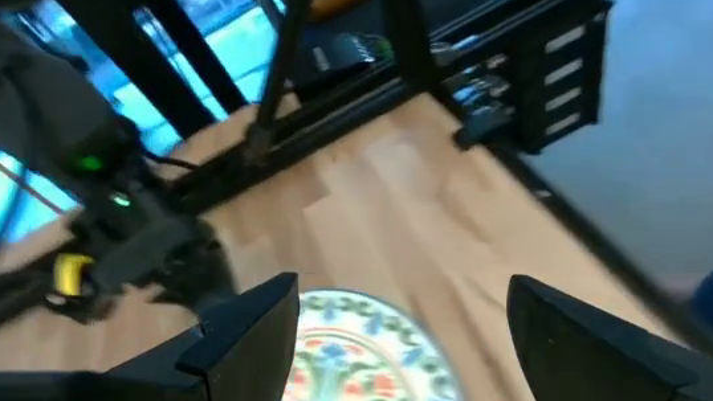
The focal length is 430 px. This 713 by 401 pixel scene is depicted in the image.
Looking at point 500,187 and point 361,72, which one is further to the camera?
point 361,72

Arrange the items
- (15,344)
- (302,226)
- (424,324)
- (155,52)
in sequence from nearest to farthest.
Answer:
(424,324) < (302,226) < (15,344) < (155,52)

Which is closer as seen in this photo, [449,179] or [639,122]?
[449,179]

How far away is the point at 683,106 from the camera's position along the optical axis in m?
1.209

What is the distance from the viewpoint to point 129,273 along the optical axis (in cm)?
24.2

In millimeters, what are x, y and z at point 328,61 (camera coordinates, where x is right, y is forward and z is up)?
(-38, 577, 184)

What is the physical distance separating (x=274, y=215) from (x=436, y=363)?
24.9 centimetres

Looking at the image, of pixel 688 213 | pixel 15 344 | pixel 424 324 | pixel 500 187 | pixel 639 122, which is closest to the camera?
pixel 424 324

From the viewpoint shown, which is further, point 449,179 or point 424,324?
point 449,179

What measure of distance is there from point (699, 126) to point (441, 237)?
1.168m

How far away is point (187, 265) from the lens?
0.289 m

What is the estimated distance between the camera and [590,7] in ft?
1.628

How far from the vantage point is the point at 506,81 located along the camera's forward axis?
1.757 ft

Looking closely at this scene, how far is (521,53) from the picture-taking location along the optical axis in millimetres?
506

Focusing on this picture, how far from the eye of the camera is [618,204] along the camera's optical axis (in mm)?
1090

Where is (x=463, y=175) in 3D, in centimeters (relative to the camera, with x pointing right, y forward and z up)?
(10.0, 40.5, 2.3)

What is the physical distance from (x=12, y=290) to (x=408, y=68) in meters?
0.586

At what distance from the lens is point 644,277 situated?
28.8cm

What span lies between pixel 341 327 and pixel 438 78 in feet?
1.017

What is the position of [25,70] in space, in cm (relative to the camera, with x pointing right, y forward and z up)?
(-18.6, 24.0, 7.3)

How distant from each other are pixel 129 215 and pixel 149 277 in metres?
0.064

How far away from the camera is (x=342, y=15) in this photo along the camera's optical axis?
1.122m

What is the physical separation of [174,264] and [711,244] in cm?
112.6
